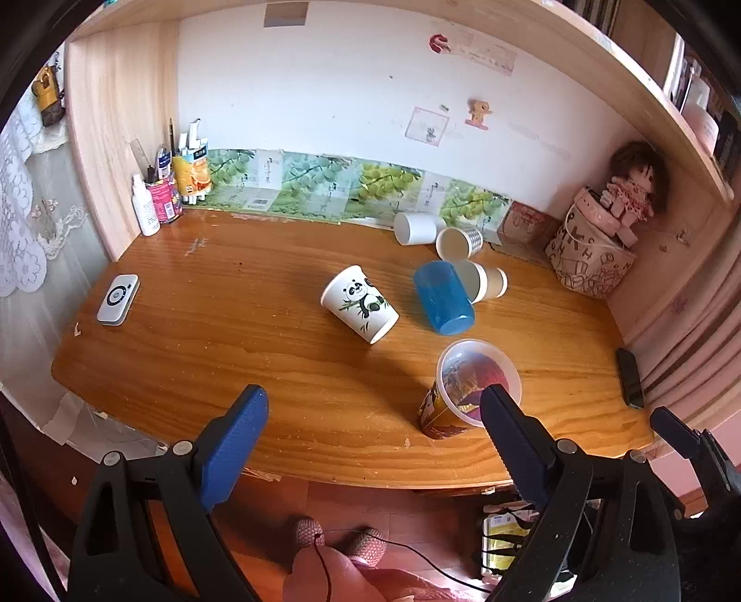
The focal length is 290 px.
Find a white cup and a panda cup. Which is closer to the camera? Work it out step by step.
White cup: pixel (414, 228), depth ≈ 48.7 cm
Panda cup: pixel (359, 304), depth ≈ 34.2 cm
Compare the depths: 34.2 < 48.7
Closer: panda cup
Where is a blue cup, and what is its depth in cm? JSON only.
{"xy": [442, 296], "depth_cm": 38.6}
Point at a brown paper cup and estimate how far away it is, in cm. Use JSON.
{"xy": [484, 280], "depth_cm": 41.2}
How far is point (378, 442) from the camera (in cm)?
29.4
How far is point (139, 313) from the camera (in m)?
0.327
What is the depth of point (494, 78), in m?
0.363
